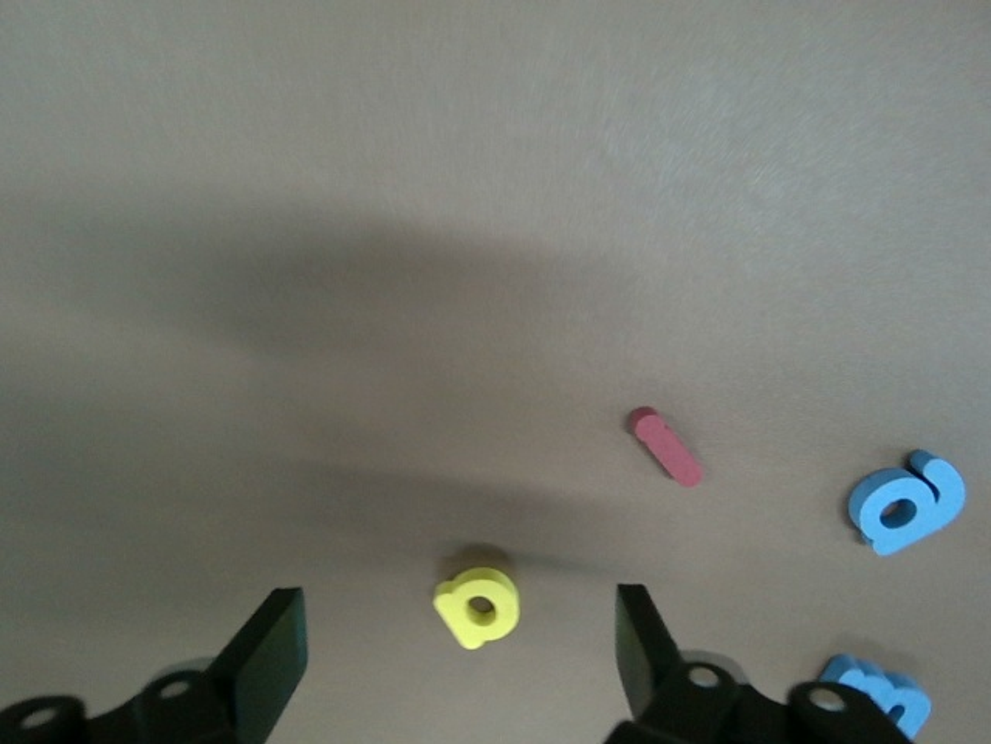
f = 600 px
Input: How broad is the blue p-shaped letter near (900, 507), in centimeters? Tell me briefly.
Output: Just about 2.4 cm.
Input: Let me know the length of the blue p-shaped letter near (900, 507). (Unit: centimeters) Tell me briefly.
Output: Roughly 3.3 cm.
